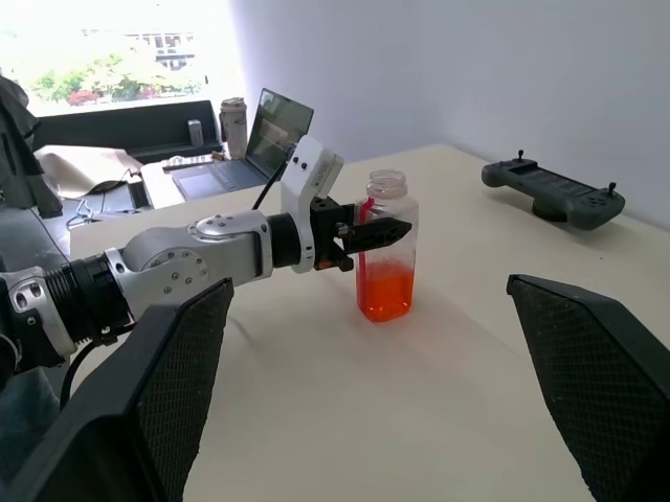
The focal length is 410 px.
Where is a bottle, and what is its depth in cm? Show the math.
Pixel: (384, 271)
Edges: (386, 169), (386, 320)
Apparent size = 320 - 169 = 151 px
Actual size: about 15.9 cm
Depth = focal length * actual size / apparent size = 410 * 15.9 / 151 = 43.2 cm
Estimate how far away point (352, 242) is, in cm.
37.2
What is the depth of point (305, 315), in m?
0.45
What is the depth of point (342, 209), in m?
0.38
